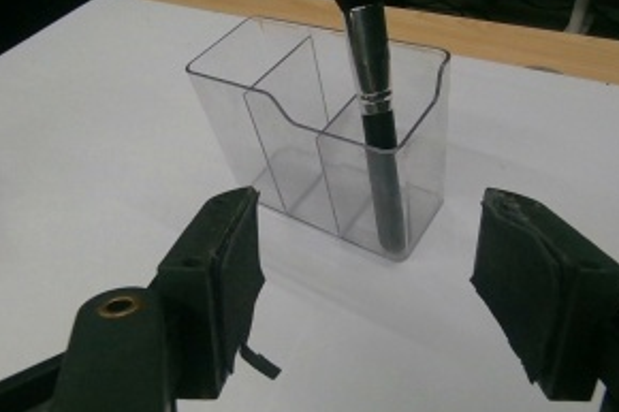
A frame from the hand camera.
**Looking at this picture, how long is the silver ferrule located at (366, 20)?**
My estimate is 4.8 centimetres.

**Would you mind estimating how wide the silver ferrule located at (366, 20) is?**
Maybe 1.6 centimetres.

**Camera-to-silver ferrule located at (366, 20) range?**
Roughly 21.5 centimetres.

